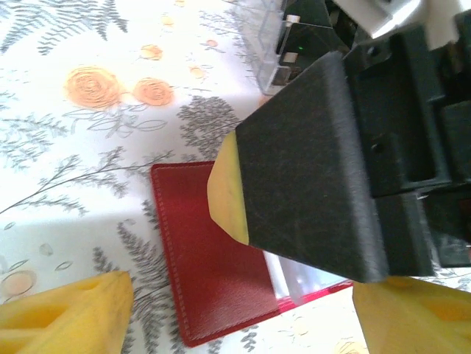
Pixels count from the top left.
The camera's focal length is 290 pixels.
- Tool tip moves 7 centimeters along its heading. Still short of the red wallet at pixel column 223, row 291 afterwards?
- Nope
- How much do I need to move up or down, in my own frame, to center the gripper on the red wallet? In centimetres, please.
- 6.0 centimeters down
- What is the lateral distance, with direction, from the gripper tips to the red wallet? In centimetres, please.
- 1.0 centimeters left
